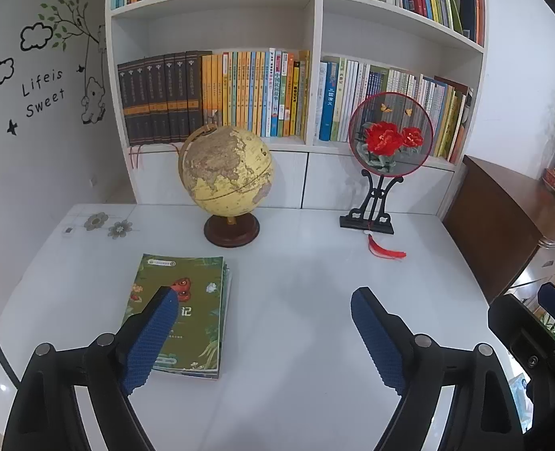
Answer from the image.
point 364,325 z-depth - 9.7 cm
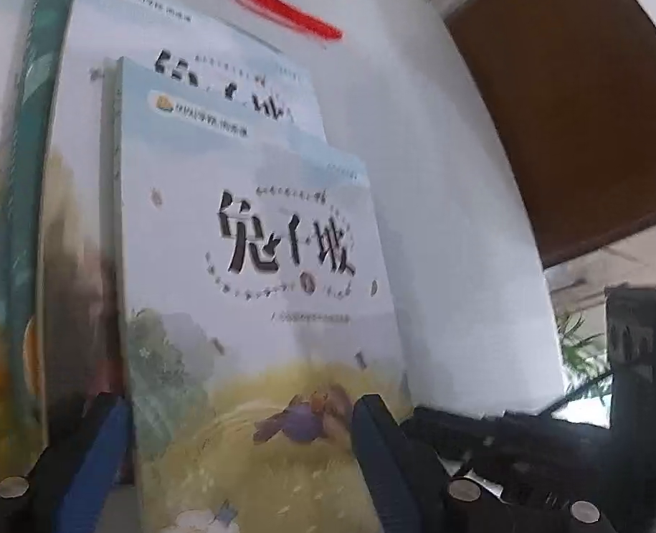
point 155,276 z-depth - 13.2 cm
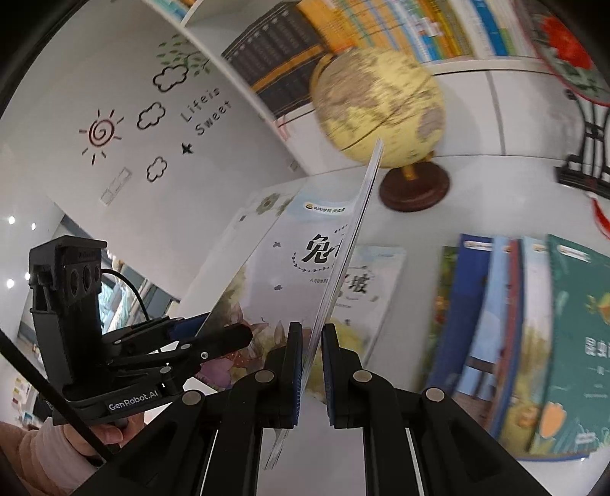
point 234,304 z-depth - 19.8 cm
